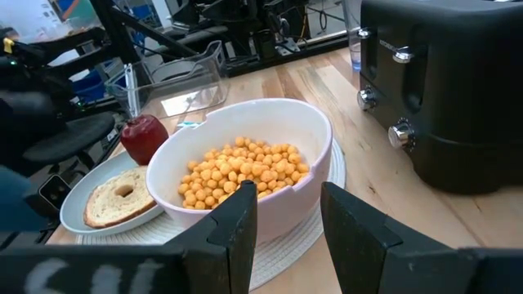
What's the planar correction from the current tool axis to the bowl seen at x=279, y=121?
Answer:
0.8 centimeters right, 2.6 centimeters down.
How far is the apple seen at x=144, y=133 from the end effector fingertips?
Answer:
33.3 centimeters.
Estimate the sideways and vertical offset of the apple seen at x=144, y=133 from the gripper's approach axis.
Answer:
18.4 centimeters left, 5.9 centimeters down.
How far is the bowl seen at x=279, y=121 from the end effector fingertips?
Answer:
21.7 centimeters.
